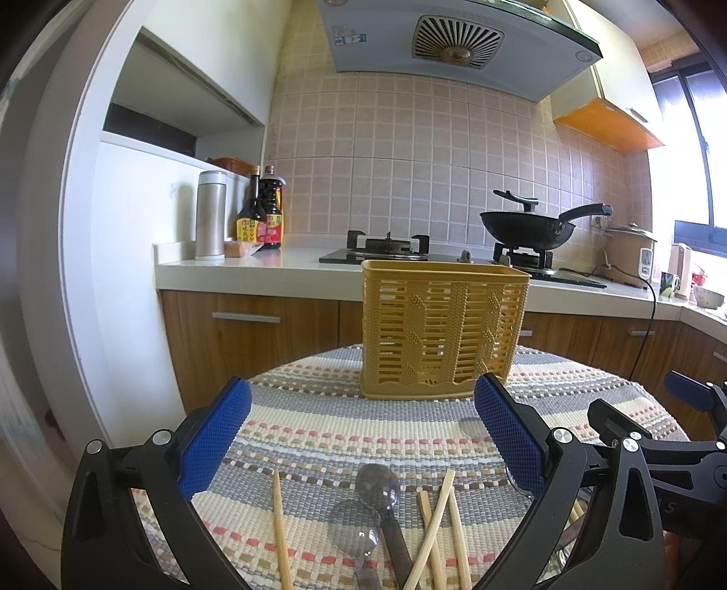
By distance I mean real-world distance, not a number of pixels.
how far apart point column 461, row 400 and point column 544, row 246
=> 59.7 centimetres
Could you estimate how far the yellow slatted utensil basket is from the camera?
=> 27.3 centimetres
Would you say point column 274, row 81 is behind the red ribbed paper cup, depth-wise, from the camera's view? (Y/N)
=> red ribbed paper cup not found
Point to the steel flask, then give the depth in centimeters.
=> column 211, row 215, 52.3 centimetres
Where in the image can you see a black wok?
=> column 529, row 227
Where along the depth axis is point column 379, row 267, counting from the camera?
=> 32.2 centimetres
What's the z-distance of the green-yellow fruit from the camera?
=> green-yellow fruit not visible
